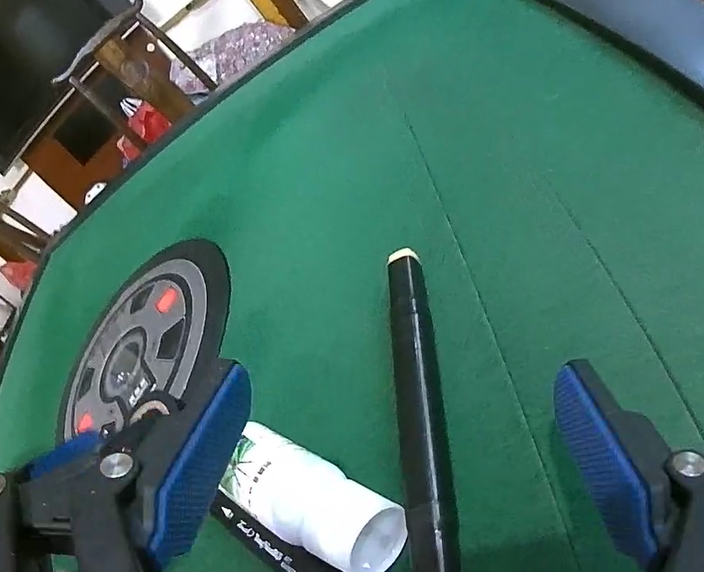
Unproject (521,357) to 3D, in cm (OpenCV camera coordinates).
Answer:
(5.9, 2.6, 16.1)

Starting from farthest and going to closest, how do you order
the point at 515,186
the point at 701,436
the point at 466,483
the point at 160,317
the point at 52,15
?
the point at 52,15
the point at 160,317
the point at 515,186
the point at 466,483
the point at 701,436

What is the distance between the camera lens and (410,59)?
0.342 m

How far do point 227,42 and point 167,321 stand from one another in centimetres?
182.6

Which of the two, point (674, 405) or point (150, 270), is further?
point (150, 270)

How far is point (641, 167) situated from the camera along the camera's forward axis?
169 mm

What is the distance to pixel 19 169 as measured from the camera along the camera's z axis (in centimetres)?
219.4

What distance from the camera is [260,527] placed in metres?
0.166

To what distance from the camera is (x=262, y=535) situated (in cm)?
16.3

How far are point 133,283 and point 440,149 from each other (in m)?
0.300

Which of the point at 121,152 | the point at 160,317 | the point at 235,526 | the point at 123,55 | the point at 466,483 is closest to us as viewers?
the point at 466,483

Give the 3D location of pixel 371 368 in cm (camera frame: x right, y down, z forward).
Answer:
(0.8, 3.4, 19.9)

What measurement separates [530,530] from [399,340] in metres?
0.085

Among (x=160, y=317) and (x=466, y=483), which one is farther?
(x=160, y=317)

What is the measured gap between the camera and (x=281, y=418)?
8.40 inches

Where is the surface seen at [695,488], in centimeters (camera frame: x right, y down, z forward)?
(5.5, 3.6, 6.0)

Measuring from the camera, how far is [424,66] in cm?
32.2

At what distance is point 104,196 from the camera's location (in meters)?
0.691

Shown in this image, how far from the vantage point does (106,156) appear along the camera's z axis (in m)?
2.244

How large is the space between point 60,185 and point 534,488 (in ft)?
9.261

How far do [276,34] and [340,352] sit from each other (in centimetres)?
193.4

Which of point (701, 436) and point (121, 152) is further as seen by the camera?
point (121, 152)

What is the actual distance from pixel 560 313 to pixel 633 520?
105 millimetres
